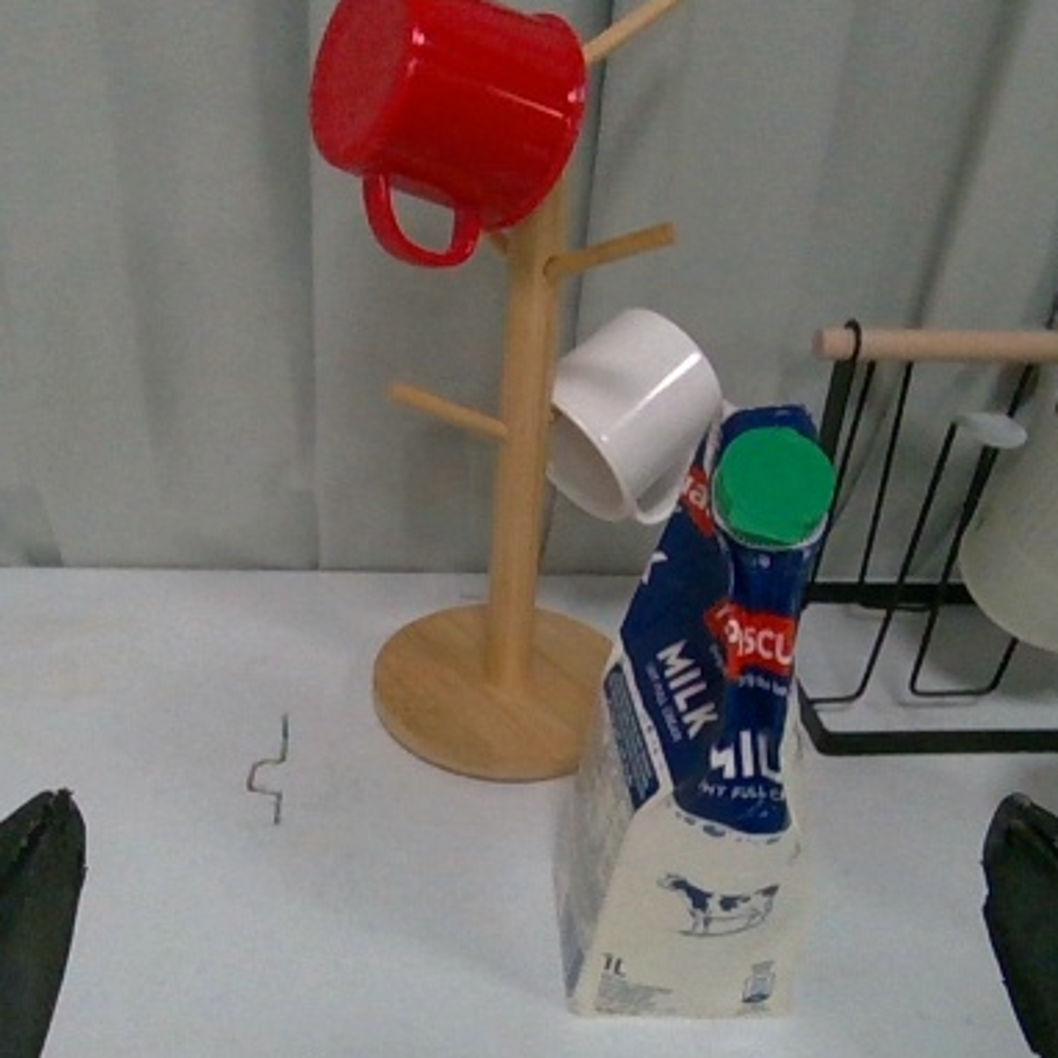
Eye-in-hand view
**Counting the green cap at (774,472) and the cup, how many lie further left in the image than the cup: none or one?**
none

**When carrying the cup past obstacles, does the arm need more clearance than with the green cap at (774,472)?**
yes

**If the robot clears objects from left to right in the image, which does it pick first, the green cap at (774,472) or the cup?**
the cup

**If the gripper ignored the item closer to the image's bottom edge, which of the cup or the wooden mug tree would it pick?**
the cup

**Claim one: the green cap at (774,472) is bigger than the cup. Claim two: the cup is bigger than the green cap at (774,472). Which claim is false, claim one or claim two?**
claim one

